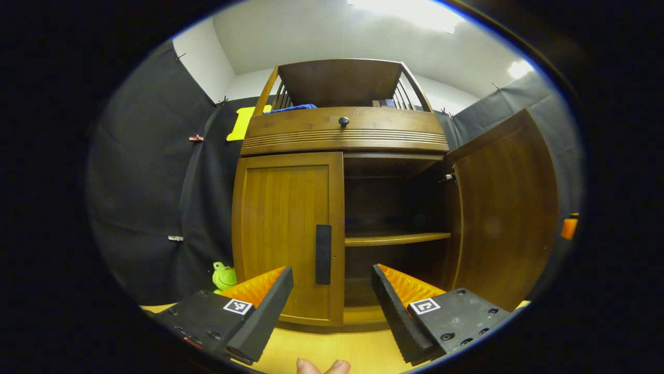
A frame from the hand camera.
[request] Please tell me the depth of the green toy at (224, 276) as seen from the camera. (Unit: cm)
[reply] 41.9 cm
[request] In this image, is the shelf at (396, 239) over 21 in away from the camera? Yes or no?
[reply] No
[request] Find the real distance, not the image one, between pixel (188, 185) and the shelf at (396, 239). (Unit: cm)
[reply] 109.9 cm
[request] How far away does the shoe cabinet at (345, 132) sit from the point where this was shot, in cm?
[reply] 39.6 cm
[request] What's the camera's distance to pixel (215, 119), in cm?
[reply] 89.7 cm
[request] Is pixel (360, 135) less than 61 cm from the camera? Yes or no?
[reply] Yes
